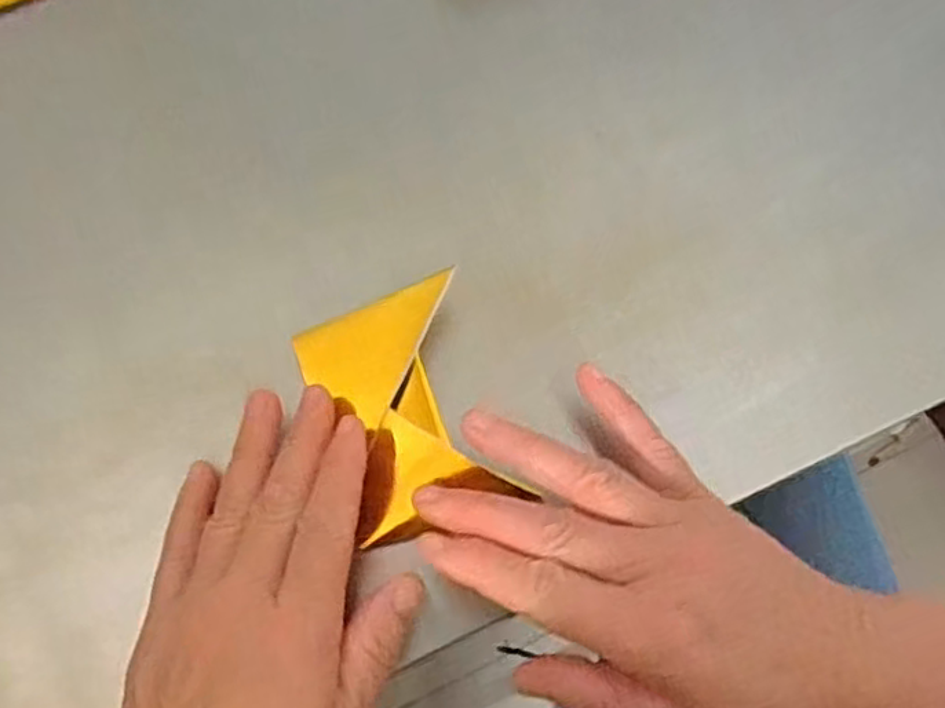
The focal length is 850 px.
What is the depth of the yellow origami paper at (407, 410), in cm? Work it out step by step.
Edges: (347, 312), (427, 529)
Real span ≈ 9.6 cm
Span in the image = √((427 − 347)² + (529 − 312)²) = 231 px
Distance from the camera = focal length × real span / span in the image = 850 × 9.6 / 231 = 35.3 cm
